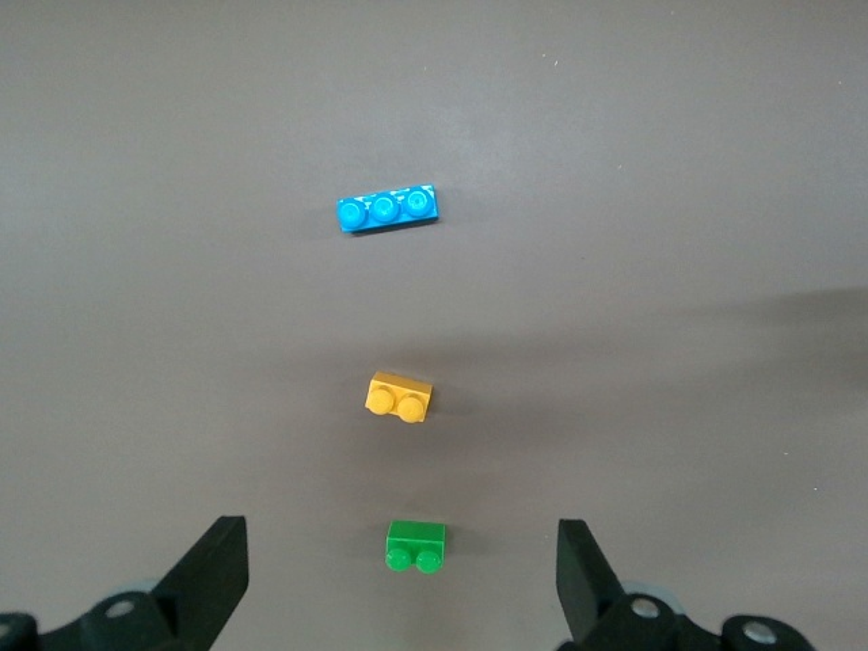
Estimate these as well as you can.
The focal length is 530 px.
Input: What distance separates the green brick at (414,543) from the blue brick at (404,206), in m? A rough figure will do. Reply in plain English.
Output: ~0.35 metres
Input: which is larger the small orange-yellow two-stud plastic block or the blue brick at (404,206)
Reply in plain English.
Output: The blue brick is bigger.
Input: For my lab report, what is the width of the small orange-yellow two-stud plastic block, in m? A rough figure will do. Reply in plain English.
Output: 0.04 metres
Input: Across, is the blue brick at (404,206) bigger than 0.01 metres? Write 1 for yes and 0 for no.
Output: 1
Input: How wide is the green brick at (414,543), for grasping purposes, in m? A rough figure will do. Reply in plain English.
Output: About 0.06 metres.
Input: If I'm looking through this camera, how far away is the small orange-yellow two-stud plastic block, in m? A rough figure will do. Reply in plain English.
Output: Maybe 0.53 metres.
